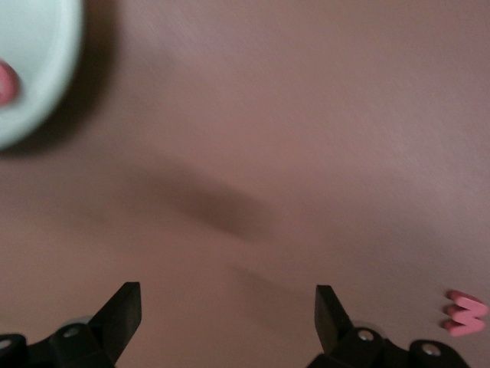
Prompt: In the wrist-mounted camera's frame, is an up or a down shift needed to point at the pale green plate at (43, 69)?
Response: up

Prompt: Where does the pale green plate at (43, 69) sit laterally compared with the fingertips, in meters? Positive means right.
Response: -0.129

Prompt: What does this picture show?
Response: Two black gripper fingers reach over a plain brownish surface, with part of a pale round dish holding a reddish object at the upper left and a small zigzag-shaped piece at the lower right.

Prompt: How far does the TCP still need to travel forward to reach the level of the pale green plate at (43, 69), in meters?
Response: 0.048

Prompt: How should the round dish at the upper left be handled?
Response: Hold it by the rim and keep it level so that what's on it doesn't slide off.

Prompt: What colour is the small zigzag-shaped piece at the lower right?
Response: It is pinkish red.

